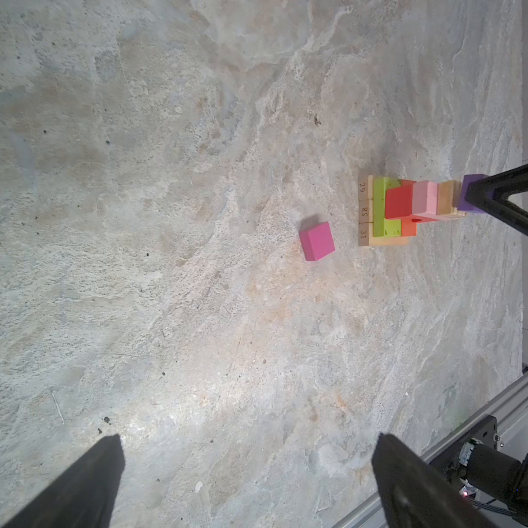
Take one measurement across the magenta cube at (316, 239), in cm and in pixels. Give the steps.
Physical size ≈ 3.0 cm
Endpoints: (313, 227), (322, 257)
Size in pixels = √((322 − 313)² + (257 − 227)²) = 31 px
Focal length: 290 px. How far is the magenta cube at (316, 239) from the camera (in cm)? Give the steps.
Distance = focal length × physical size / size in pixels = 290 × 3.0 / 31 = 28.1 cm
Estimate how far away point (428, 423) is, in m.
0.444
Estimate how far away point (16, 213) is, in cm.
19.0
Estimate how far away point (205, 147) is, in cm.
25.0
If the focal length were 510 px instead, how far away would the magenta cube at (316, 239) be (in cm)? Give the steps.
Distance = focal length × physical size / size in pixels = 510 × 3.0 / 31 = 49.4 cm
